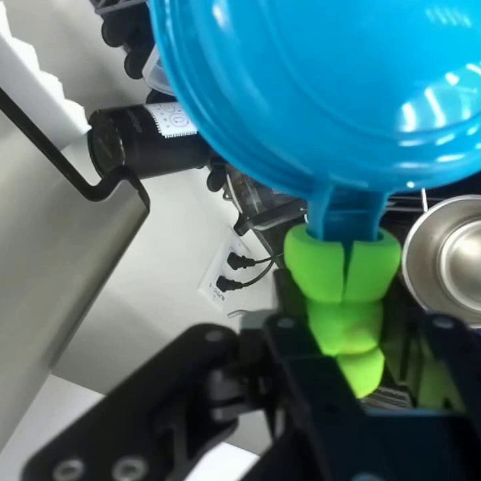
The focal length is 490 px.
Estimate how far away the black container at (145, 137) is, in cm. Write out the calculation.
Real size ≈ 7.1 cm
Opposite edges: (145, 105), (154, 176)
Size in pixels = sqrt((154 - 145)^2 + (176 - 105)^2) = 72 px
Depth = focal length * real size / size in pixels = 490 * 7.1 / 72 = 48.3 cm
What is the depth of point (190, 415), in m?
0.111
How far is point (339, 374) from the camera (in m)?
0.098
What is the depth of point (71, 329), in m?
0.346
